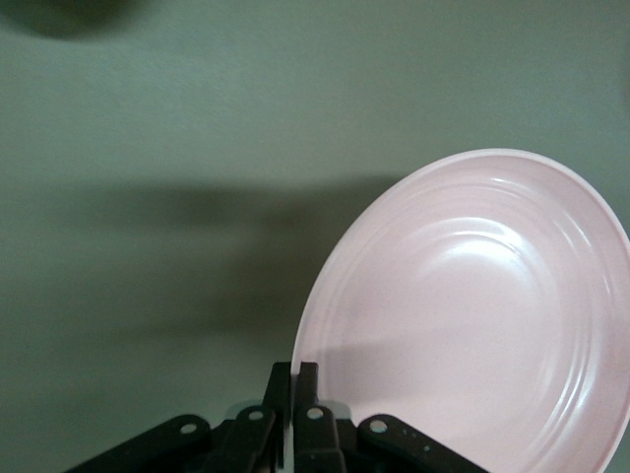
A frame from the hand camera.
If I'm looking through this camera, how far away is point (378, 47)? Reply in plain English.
28.0 cm, roughly.
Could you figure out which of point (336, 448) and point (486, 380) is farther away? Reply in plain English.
Point (486, 380) is the more distant one.
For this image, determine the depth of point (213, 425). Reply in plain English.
It's 32.0 cm away.
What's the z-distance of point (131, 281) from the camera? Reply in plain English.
Roughly 27.2 cm from the viewpoint.
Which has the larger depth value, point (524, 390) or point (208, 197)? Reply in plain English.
Point (208, 197) is more distant.
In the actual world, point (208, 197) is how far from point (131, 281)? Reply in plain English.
That's roughly 8.1 cm.
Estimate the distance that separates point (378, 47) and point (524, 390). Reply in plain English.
Roughly 24.4 cm in a straight line.
